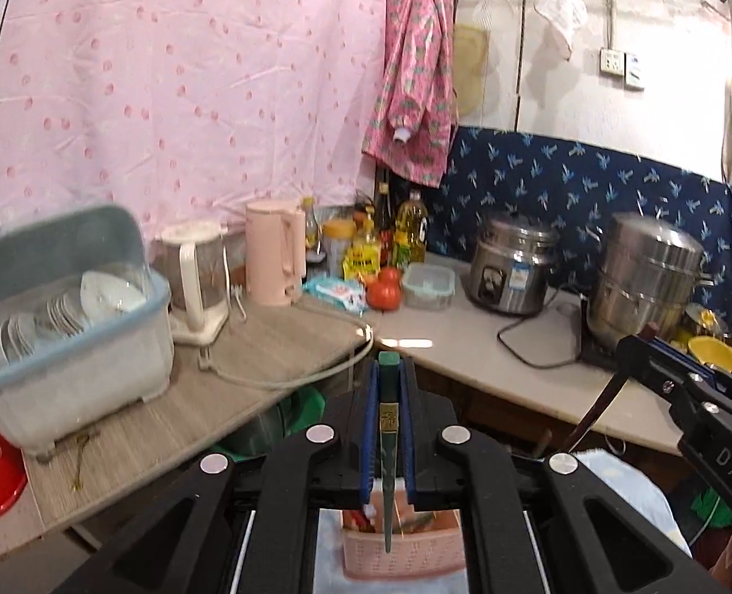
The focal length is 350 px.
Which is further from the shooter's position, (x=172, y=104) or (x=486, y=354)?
(x=486, y=354)

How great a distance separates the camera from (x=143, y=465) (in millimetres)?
387

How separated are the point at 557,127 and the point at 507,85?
24.2 cm

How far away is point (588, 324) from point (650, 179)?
51.7cm

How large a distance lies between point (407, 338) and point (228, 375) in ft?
1.382

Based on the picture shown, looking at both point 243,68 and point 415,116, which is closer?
point 243,68

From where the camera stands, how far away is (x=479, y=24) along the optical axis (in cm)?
96.6

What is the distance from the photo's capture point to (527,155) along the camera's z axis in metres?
0.978

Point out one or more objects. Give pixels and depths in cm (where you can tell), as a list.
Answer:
- dish box [65, 317]
- pink perforated utensil basket [405, 552]: 29.8 cm
- counter [252, 371]: 62.2 cm
- green chopstick [389, 474]
- rice cooker [511, 272]: 86.5 cm
- steel steamer pot [646, 289]: 58.5 cm

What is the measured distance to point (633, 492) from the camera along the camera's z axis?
37.9 centimetres

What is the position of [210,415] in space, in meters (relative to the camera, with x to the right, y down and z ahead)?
(-0.257, 0.197, 0.508)

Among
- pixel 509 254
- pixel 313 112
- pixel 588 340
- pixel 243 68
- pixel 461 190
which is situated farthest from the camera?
pixel 461 190

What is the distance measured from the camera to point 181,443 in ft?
1.455

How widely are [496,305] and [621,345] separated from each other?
820 millimetres

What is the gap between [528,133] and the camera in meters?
0.950

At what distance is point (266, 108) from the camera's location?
0.779m

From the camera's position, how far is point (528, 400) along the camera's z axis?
2.067 ft

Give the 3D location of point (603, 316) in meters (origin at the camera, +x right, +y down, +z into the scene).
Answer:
(0.580, 0.055, 0.706)
